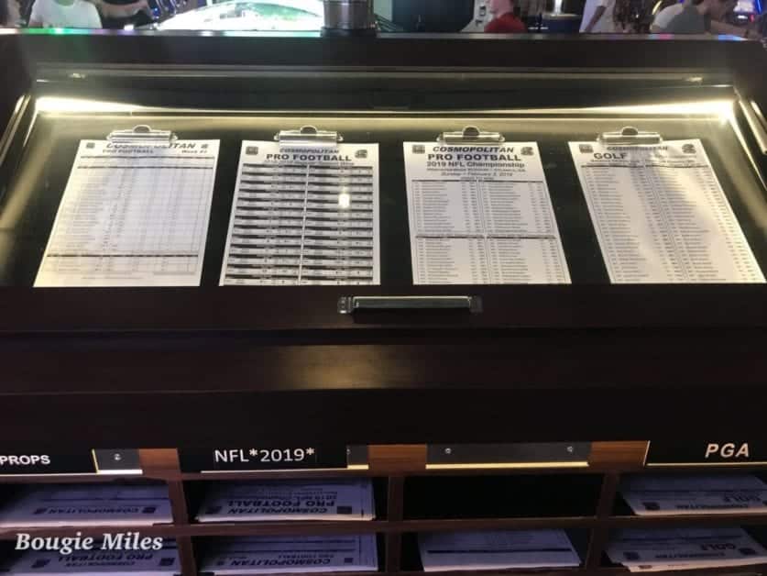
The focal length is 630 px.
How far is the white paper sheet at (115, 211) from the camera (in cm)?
106.4
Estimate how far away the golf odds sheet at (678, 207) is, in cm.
110.3
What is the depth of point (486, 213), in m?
1.092
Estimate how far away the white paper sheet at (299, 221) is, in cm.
108.1
